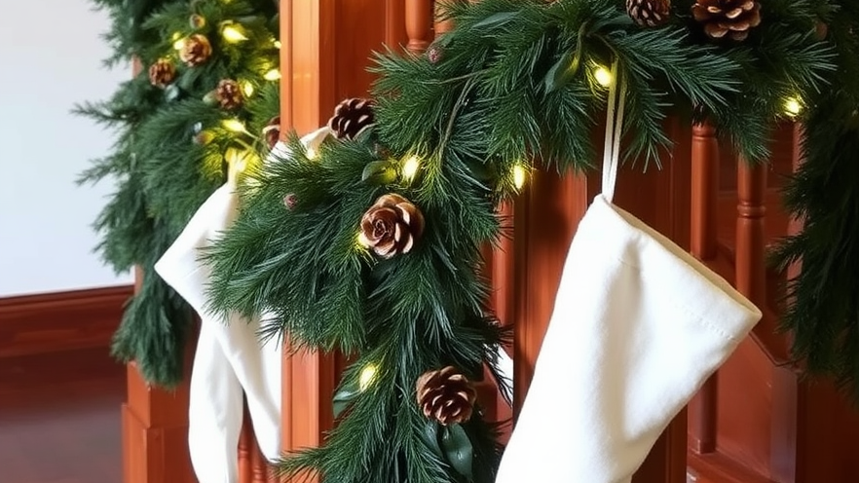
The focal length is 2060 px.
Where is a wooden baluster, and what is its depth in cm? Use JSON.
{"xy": [706, 253], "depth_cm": 207.7}
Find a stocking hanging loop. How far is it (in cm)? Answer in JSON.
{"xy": [613, 132], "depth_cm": 156.5}
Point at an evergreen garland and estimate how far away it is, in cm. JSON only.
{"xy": [181, 69], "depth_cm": 245.7}
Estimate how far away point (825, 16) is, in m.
1.588
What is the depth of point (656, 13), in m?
1.539
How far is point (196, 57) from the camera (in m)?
2.384
